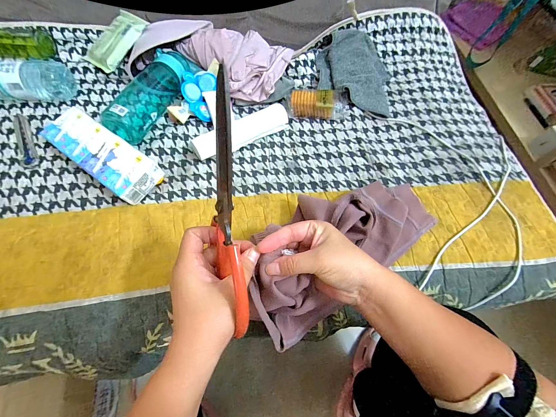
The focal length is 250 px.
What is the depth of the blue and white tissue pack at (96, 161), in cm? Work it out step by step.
Edges: (56, 118), (150, 191)
Actual size ≈ 19.6 cm
Size in pixels = √((150 − 56)² + (191 − 118)²) = 119 px
Distance from the camera = focal length × actual size ÷ size in pixels = 250 × 19.6 ÷ 119 = 41.2 cm
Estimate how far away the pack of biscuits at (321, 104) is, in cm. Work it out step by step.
Edges: (286, 105), (348, 107)
Actual size ≈ 12.8 cm
Size in pixels = √((348 − 286)² + (107 − 105)²) = 62 px
Distance from the camera = focal length × actual size ÷ size in pixels = 250 × 12.8 ÷ 62 = 51.6 cm
